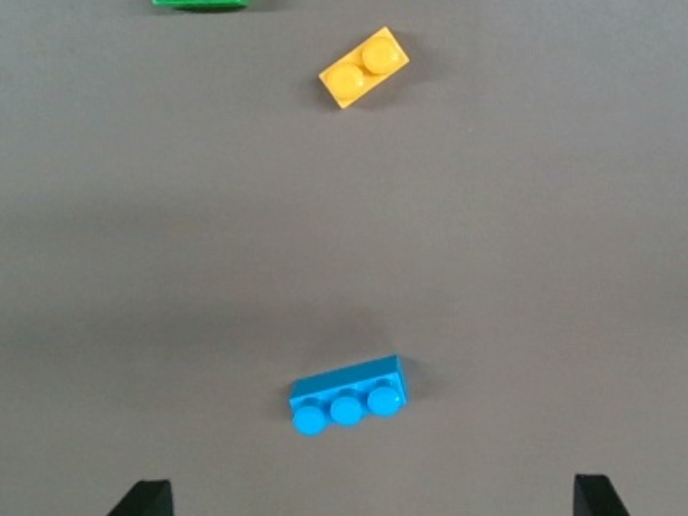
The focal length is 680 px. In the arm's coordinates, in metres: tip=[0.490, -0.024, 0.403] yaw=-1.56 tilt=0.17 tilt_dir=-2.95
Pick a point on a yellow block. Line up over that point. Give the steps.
Yellow block: at (377, 60)
Spot straight below the gripper: (391, 184)
Error right in the picture ≈ -0.006 m
Error up in the picture ≈ 0.101 m
Picture right, in the arm's axes = (cos(yaw), sin(yaw)) = (cos(-1.56), sin(-1.56)) = (0.011, -1.000)
Picture up, in the arm's axes = (-sin(yaw), cos(yaw)) = (1.000, 0.011)
Move = error right × picture right + error up × picture up = -0.006 × (0.011, -1.000) + 0.101 × (1.000, 0.011) = (0.101, 0.007) m
Target = tip + move = (0.490, -0.024) + (0.101, 0.007) = (0.591, -0.017) m
Length of the move = √(0.101² + 0.007²) = 0.101 m
Lined up before moving (within 0.02 m)? 0.101 ≥ 0.02, so no
